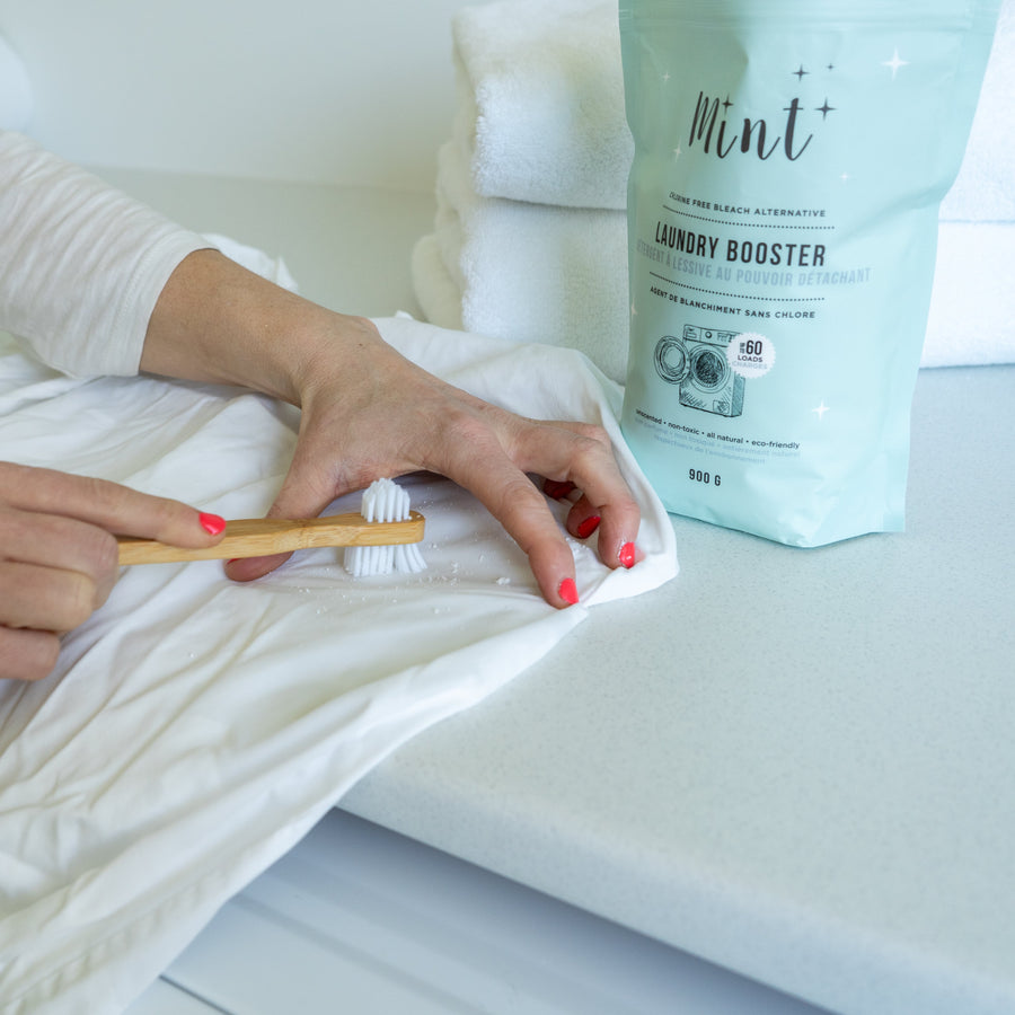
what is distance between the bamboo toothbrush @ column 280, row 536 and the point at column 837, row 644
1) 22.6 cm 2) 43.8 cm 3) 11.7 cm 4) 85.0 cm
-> 1
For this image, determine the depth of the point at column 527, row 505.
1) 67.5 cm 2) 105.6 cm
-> 1
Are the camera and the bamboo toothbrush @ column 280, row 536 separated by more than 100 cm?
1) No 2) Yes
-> 1
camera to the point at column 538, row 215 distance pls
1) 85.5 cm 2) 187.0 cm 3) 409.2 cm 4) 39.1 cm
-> 1
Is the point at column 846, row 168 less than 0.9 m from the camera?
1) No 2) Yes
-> 2
